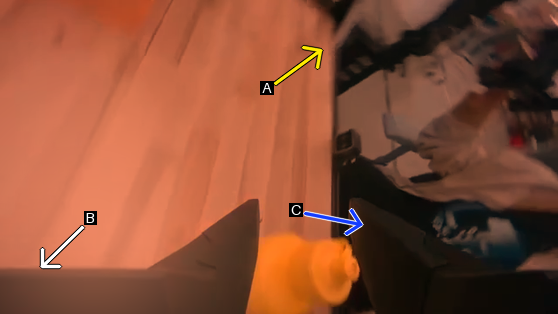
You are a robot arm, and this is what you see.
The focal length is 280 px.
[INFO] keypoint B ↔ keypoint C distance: 28.6 cm
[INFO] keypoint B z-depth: 24.2 cm
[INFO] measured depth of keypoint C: 9.5 cm
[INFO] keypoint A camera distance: 67.6 cm
